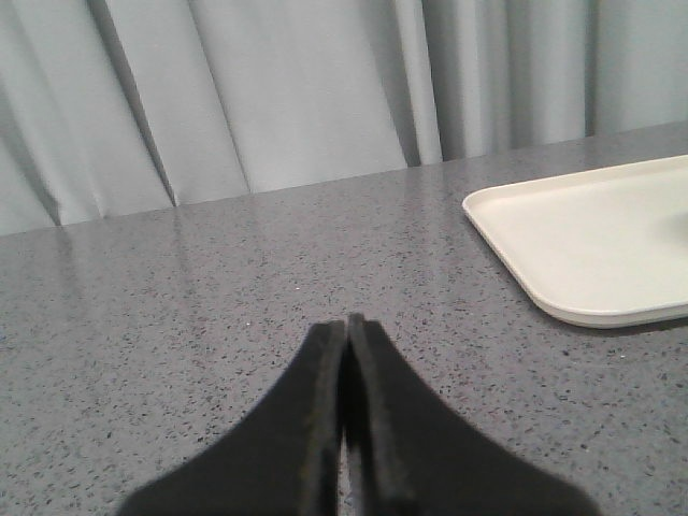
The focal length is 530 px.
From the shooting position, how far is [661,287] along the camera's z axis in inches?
11.58

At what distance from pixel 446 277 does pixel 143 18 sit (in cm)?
41.4

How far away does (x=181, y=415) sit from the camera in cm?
26.1

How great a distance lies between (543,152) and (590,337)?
1.225ft

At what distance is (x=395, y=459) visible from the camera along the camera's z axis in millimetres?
66

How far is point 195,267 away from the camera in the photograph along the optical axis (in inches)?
17.35

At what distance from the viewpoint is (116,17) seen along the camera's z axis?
53.9cm

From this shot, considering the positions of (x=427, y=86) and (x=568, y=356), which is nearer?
(x=568, y=356)

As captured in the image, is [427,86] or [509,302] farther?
[427,86]

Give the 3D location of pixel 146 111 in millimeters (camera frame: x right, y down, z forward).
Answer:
(-216, -134, 579)

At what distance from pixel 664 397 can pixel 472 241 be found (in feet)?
0.633

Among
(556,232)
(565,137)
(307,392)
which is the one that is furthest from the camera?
(565,137)

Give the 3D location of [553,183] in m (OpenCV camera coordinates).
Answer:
(0.180, -0.044, 0.458)

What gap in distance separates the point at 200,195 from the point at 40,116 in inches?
7.49

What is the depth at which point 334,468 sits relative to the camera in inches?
3.20

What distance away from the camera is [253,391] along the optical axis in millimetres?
269

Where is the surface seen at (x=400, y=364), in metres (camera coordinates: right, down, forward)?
(0.010, 0.023, 0.094)

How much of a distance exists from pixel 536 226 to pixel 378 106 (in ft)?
0.893

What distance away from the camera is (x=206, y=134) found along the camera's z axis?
59.6 cm

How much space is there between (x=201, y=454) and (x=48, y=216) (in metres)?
0.659

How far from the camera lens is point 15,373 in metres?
0.325

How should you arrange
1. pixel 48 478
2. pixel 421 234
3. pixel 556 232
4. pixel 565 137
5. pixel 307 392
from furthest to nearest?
pixel 565 137
pixel 421 234
pixel 556 232
pixel 48 478
pixel 307 392

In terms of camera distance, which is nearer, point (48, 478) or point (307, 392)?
point (307, 392)
